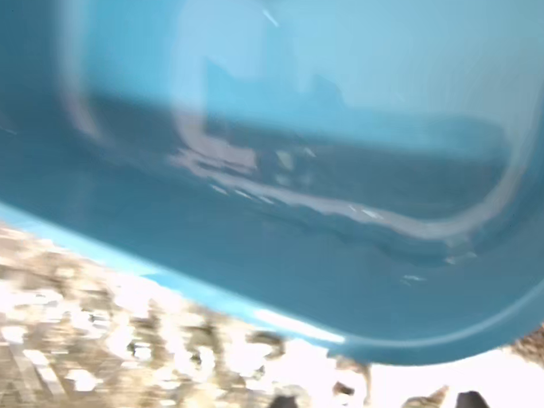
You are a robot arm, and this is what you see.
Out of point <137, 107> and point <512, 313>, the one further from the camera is point <137, 107>.
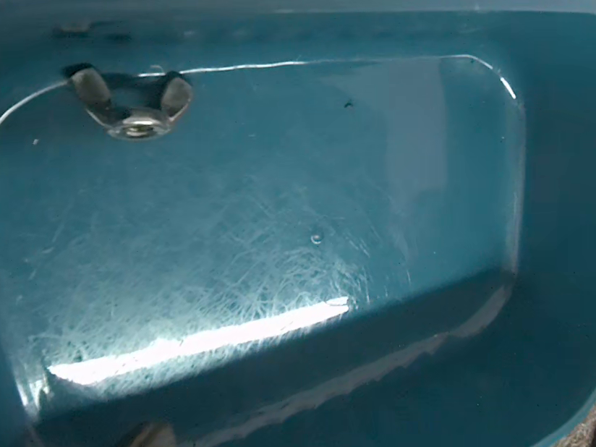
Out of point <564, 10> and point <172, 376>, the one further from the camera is point <172, 376>.
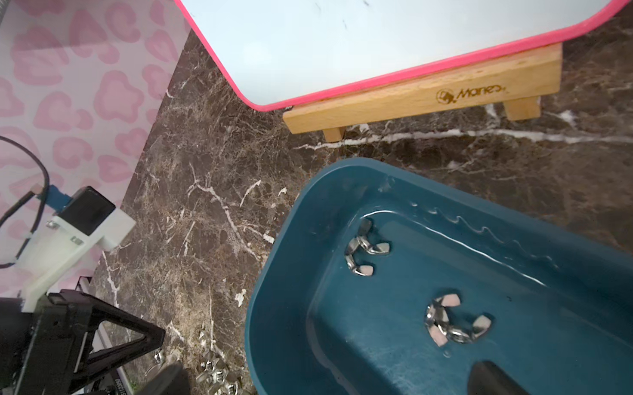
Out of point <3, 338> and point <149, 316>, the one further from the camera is point <149, 316>.
